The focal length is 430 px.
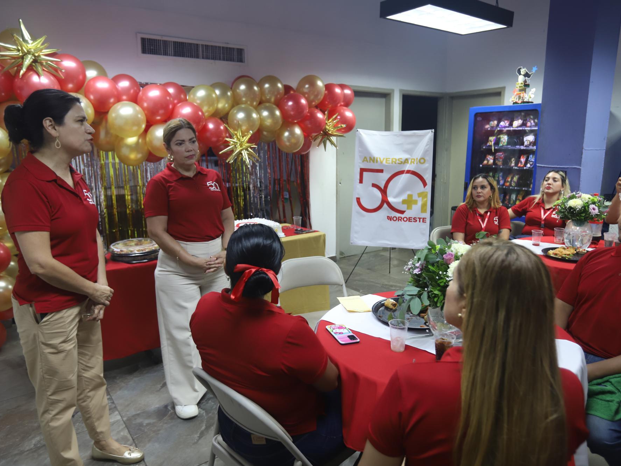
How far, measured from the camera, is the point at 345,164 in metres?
5.56

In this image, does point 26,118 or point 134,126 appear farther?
point 134,126

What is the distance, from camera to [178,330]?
2.49 m

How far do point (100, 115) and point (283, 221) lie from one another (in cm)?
231

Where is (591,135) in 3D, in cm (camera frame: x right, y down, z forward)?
(285, -98, 431)

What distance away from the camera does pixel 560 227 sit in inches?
141

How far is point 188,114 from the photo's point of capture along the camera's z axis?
3.32 m

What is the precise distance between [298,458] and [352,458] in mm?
890

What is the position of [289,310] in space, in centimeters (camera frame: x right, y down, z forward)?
(-18, 66, 362)

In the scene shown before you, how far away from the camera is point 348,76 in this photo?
538cm

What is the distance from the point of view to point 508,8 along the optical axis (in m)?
5.73

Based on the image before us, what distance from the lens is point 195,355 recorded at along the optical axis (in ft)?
8.41

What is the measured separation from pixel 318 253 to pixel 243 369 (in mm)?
2533

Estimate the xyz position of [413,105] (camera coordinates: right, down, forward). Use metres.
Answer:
(1.71, -2.12, 7.11)

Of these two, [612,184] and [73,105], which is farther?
[612,184]

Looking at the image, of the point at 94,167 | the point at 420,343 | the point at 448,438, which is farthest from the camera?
the point at 94,167

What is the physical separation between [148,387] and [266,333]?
192 centimetres

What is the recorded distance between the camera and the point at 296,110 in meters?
4.06

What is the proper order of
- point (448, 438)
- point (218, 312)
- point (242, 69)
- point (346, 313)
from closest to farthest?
point (448, 438) → point (218, 312) → point (346, 313) → point (242, 69)

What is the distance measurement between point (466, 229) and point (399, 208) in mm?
586

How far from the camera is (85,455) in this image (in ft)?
7.16

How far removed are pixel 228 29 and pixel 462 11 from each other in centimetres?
238

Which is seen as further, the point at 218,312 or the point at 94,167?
the point at 94,167
